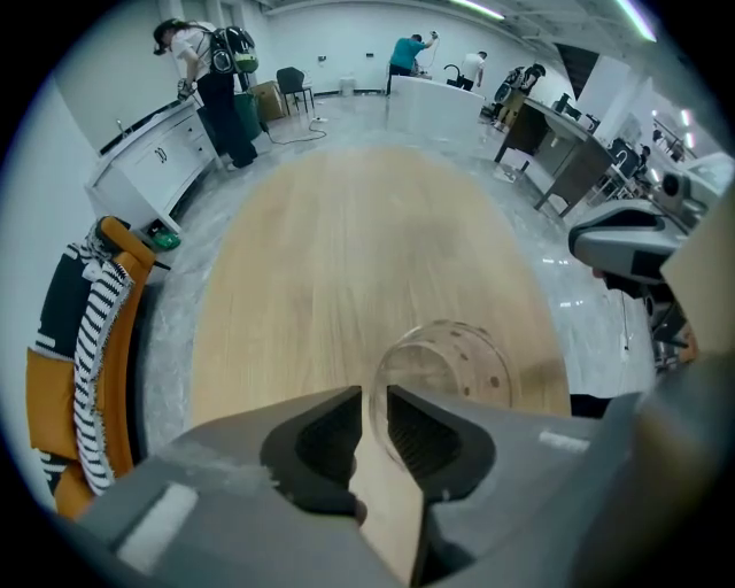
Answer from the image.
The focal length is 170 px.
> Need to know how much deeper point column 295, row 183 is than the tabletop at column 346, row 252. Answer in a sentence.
Along the optical axis, point column 295, row 183 is offset behind the tabletop at column 346, row 252 by 59 millimetres.
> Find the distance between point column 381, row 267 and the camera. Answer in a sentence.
The picture puts point column 381, row 267 at a depth of 202 millimetres.
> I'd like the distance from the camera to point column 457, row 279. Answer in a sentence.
From the lens, point column 457, row 279 is about 200 millimetres away.
